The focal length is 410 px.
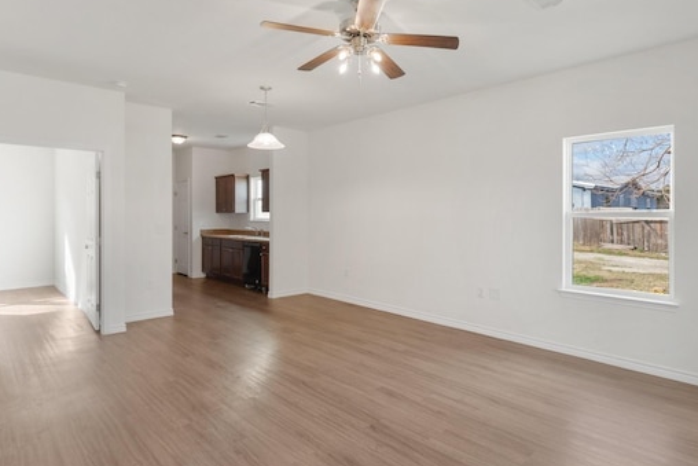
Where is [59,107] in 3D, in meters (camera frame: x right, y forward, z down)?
(-3.10, 4.49, -1.34)

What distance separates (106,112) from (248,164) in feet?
14.1

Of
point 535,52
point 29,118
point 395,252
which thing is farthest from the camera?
point 395,252

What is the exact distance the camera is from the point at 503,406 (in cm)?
303

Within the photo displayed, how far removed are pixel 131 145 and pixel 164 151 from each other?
0.41 meters

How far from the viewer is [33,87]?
433cm

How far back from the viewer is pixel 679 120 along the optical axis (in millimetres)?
3438

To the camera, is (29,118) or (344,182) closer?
(29,118)

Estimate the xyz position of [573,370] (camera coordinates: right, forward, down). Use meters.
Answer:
(2.04, 3.71, 1.24)

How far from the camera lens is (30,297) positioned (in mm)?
7039

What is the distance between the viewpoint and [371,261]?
20.5ft

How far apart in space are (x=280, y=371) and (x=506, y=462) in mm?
2019

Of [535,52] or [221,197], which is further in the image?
[221,197]

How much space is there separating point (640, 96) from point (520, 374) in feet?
8.83

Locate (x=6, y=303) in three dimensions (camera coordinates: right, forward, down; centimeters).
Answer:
(-533, 657, 109)

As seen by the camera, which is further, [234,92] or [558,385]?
[234,92]

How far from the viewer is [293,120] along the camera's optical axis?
253 inches

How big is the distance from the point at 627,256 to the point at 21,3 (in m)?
5.29

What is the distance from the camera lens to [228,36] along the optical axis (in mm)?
3368

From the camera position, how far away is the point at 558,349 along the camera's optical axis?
421cm

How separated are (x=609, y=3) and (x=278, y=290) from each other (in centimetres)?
577

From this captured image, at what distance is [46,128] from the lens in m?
4.41

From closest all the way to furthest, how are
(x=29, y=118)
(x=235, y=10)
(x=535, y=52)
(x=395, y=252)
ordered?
(x=235, y=10) < (x=535, y=52) < (x=29, y=118) < (x=395, y=252)
